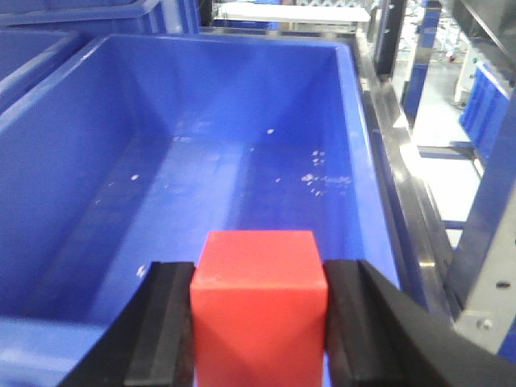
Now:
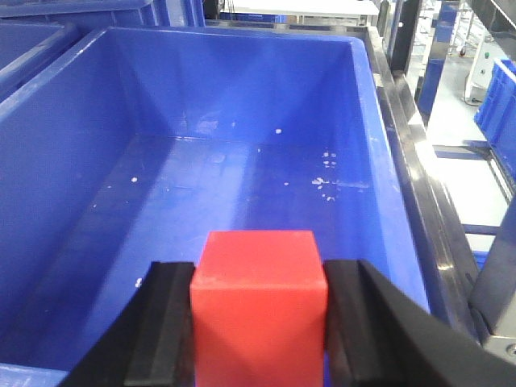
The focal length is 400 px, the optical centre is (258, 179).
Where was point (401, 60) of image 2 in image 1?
[387, 65]
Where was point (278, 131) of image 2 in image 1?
[270, 131]
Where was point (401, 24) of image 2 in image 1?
[387, 30]
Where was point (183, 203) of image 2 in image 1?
[180, 199]
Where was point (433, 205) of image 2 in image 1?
[415, 201]
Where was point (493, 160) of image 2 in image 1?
[476, 159]
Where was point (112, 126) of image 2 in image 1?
[113, 127]
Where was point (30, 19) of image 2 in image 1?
[35, 27]
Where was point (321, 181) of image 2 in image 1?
[310, 178]
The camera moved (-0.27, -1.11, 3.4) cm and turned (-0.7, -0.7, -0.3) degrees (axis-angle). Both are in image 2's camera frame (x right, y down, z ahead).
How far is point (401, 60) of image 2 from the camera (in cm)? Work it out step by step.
Same point in image 1: (387, 65)
Lens distortion: small
Without the rotation = (387, 65) rotated by (0.7, 0.7, 0.3) degrees = (394, 60)
Parallax in x = 394 − 401 = -7 px, too small to triangulate
Depth ≈ 84.4 cm
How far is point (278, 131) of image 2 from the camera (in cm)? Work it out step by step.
Same point in image 1: (270, 131)
Lens distortion: small
Without the rotation = (270, 131) rotated by (0.7, 0.7, 0.3) degrees = (275, 126)
Parallax in y = 126 − 131 = -5 px, too small to triangulate
Depth ≈ 59.7 cm
